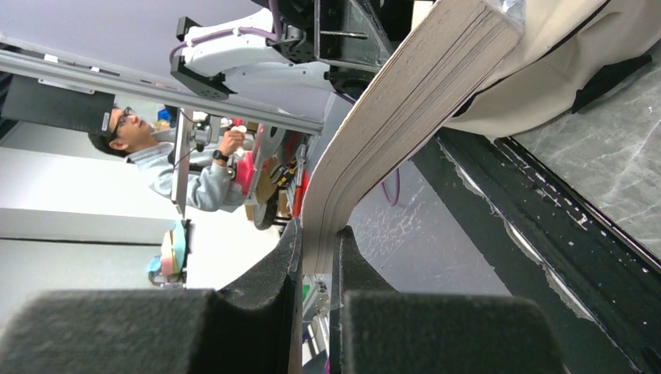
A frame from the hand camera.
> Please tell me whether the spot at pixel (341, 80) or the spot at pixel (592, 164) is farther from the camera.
The spot at pixel (341, 80).
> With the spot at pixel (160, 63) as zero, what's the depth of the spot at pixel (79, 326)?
About -72.8 centimeters.
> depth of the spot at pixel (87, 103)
About 85.9 centimeters.
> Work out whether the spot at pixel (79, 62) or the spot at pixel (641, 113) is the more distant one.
The spot at pixel (79, 62).
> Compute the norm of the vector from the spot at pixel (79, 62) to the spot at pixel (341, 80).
About 60.5 centimeters.
